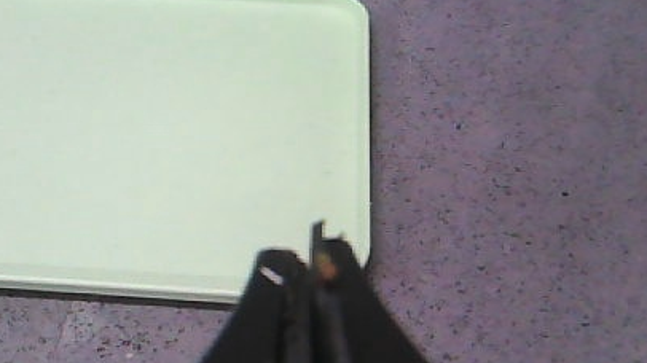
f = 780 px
**What lateral correction lines the TCP up with the light-green tray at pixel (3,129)?**
6.5 in left

**How far in the gripper's pointing direction does the light-green tray lie beyond the fingertips?**
11.8 in

